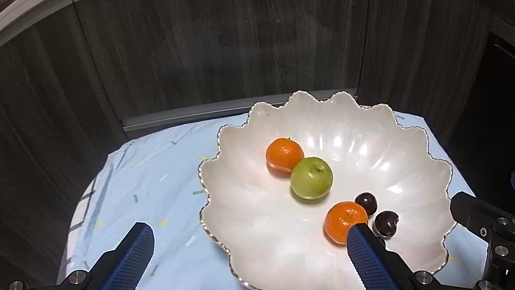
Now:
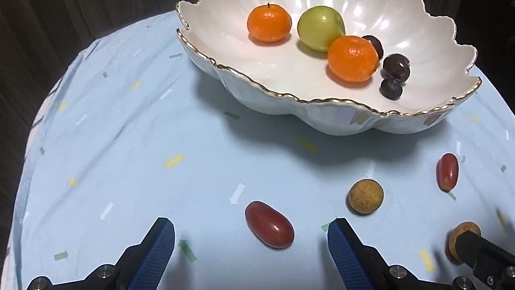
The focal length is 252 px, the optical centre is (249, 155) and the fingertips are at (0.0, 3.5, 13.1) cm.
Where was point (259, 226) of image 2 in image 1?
out of view
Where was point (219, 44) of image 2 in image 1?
[233, 196]
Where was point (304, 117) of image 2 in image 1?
out of view
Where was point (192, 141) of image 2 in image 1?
[211, 289]
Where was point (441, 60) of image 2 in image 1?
[428, 214]
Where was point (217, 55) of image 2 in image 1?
[229, 214]
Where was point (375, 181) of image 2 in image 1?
out of view
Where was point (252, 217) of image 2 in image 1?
out of view
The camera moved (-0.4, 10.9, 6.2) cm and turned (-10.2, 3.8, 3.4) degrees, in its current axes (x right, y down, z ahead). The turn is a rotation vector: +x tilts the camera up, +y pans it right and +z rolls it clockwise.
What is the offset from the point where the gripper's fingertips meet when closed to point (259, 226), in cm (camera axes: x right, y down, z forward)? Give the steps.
In image 1: out of view, so can't triangulate
Depth by eye ≈ 14.0 cm
Right of the camera ≈ 0.6 cm
Down from the camera ≈ 4.1 cm
Offset = (right, down, depth) - fingertips = (0.6, 4.1, 14.0) - (0.0, 3.5, 13.1) = (0.6, 0.6, 0.9) cm
Between the fingers? maybe
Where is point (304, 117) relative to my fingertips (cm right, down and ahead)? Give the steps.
In image 1: out of view, so can't triangulate
Depth by eye ≈ 14.4 cm
Right of the camera = (x - centre x) · depth / focal length = (304 - 249) · 14.4 / 252 = 3.1 cm
Down from the camera = (y - centre y) · depth / focal length = (117 - 155) · 14.4 / 252 = -2.2 cm
Offset = (right, down, depth) - fingertips = (3.1, -2.2, 14.4) - (0.0, 3.5, 13.1) = (3.1, -5.7, 1.3) cm
Between the fingers? no
